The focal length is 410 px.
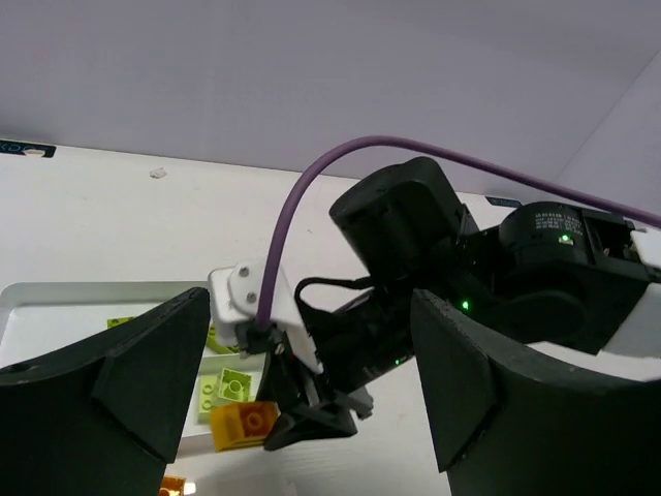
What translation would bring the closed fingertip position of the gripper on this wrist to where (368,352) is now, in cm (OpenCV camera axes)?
(3.5, 4.9, 11.7)

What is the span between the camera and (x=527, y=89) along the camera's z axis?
2.534 feet

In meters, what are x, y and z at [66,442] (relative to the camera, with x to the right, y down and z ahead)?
(-0.043, 0.032, 0.068)

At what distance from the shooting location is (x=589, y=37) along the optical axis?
72.3 cm

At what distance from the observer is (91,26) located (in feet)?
1.764

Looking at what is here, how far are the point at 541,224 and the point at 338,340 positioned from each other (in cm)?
14.4

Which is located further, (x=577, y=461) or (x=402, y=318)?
(x=402, y=318)

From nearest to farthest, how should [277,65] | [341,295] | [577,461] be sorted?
1. [577,461]
2. [341,295]
3. [277,65]

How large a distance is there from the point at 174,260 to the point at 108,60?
12.00 inches

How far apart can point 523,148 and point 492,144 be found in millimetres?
85

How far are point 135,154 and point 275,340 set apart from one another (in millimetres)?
583

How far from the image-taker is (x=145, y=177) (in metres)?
0.647

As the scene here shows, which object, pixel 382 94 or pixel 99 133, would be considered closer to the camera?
pixel 99 133

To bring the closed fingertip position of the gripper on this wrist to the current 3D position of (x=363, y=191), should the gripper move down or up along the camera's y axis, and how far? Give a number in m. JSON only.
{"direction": "up", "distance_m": 0.053}

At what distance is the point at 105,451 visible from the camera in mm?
80

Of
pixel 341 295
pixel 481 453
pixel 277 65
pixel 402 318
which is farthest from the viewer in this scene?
pixel 277 65

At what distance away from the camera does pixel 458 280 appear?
23.4cm

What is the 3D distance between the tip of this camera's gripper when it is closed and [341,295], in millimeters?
446

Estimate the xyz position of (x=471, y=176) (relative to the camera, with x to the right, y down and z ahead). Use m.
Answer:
(0.334, -0.170, 0.907)

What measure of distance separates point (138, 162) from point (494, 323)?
626 mm

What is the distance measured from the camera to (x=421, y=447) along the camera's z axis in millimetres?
457

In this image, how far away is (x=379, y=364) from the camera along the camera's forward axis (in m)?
0.269

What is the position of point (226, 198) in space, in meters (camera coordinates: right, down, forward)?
(-0.158, -0.088, 0.669)

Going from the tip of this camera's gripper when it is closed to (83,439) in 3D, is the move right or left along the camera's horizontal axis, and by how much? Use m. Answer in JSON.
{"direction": "left", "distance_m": 0.038}

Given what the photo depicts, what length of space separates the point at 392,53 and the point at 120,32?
0.409 meters

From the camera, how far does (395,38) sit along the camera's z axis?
0.644 metres

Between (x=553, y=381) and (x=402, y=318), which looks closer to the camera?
(x=553, y=381)
